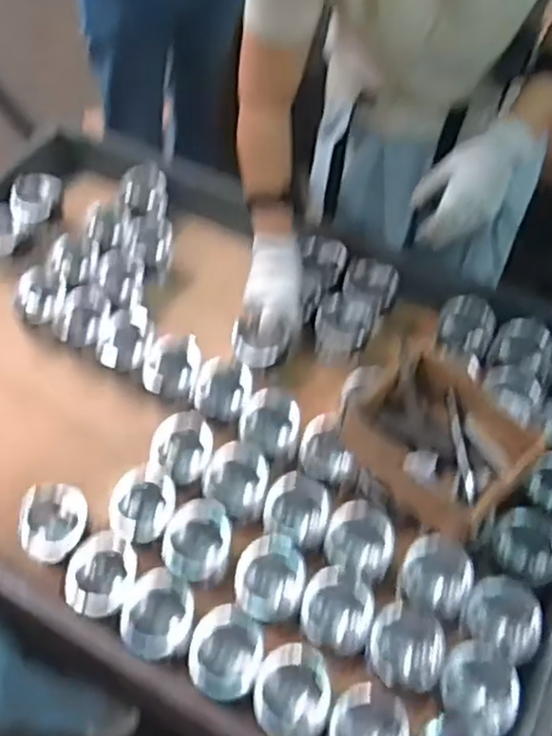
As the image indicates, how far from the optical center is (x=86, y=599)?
2.688 feet

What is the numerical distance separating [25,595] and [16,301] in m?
0.462

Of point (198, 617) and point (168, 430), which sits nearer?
point (198, 617)

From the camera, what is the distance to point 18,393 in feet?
3.459

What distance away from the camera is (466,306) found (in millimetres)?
1057

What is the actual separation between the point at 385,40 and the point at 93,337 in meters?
0.571

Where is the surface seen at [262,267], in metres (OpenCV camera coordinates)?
(-0.020, -0.147, 1.014)

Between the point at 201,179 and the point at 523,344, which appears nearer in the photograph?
the point at 523,344

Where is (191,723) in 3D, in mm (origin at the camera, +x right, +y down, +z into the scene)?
(-91, 378, 748)

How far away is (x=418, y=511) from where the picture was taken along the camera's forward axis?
86.6cm

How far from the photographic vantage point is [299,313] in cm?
105.8

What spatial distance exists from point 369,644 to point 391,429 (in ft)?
0.818

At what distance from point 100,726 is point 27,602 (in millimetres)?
574

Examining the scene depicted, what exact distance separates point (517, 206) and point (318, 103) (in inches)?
14.33

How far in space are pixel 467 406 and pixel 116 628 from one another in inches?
20.12

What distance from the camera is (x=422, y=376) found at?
0.933 metres

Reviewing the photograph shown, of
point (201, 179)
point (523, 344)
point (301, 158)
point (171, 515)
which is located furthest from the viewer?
point (201, 179)

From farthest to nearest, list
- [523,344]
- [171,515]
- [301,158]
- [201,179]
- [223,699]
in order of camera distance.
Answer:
1. [201,179]
2. [301,158]
3. [523,344]
4. [171,515]
5. [223,699]

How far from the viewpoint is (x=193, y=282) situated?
1164 millimetres

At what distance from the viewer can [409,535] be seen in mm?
927

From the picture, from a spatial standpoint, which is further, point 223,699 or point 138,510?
point 138,510

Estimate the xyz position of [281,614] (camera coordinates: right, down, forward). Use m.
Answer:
(0.006, 0.290, 0.829)

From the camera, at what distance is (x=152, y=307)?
1.134m
